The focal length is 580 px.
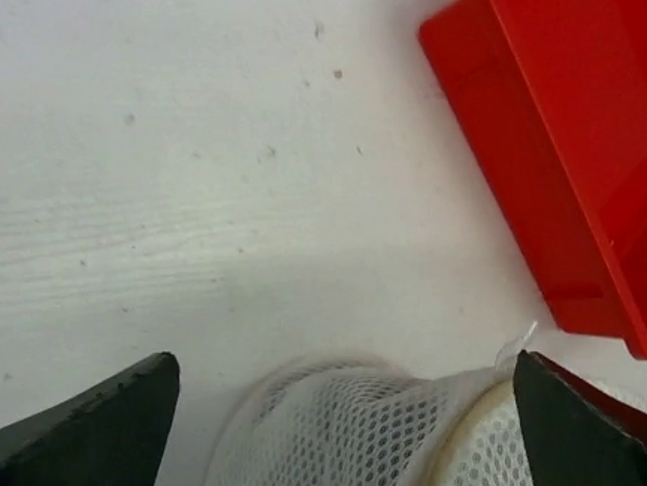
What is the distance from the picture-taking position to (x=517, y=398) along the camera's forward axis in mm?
142

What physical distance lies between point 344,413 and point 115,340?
0.116m

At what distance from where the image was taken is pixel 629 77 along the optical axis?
539 millimetres

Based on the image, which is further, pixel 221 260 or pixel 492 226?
pixel 492 226

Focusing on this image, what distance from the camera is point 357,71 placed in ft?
1.205

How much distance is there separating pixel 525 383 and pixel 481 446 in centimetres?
5.3

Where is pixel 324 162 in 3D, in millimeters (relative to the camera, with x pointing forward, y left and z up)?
(347, -2, 47)

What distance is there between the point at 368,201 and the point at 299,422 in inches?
6.11

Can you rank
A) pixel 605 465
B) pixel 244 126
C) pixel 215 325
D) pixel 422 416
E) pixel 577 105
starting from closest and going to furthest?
pixel 605 465, pixel 422 416, pixel 215 325, pixel 244 126, pixel 577 105

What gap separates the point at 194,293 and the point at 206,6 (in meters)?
0.152

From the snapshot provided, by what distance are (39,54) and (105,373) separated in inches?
5.72

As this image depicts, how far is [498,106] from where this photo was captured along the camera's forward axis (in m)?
0.368

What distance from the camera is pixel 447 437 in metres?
0.179

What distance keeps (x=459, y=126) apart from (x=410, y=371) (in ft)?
0.576

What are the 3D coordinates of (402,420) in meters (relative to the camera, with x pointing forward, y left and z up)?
(0.200, -0.028, -0.062)

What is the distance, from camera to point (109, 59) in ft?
0.953

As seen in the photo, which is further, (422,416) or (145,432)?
(422,416)

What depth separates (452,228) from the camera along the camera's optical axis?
395 millimetres

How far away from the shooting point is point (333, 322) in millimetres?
338

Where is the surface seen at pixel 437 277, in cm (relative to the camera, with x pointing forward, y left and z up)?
(38.3, -7.6, -2.3)

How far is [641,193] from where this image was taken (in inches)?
20.78

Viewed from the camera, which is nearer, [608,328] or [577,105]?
[608,328]

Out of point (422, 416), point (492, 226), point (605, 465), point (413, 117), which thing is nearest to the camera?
point (605, 465)
